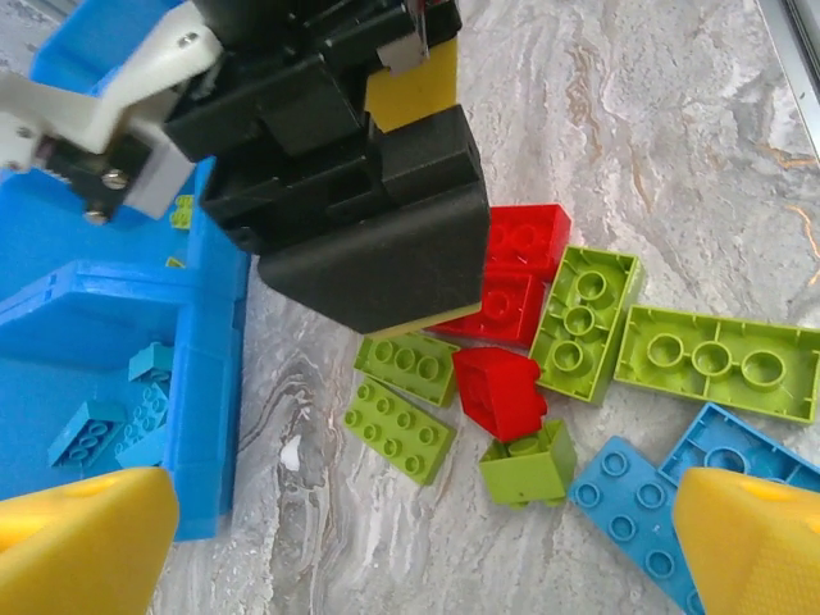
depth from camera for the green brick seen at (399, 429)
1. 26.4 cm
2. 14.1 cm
1. 26.4 cm

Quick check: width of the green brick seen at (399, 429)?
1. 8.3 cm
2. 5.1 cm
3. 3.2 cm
3. 3.2 cm

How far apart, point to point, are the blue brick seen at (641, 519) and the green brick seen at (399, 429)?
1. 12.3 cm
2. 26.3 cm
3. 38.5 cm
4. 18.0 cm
1. 12.3 cm

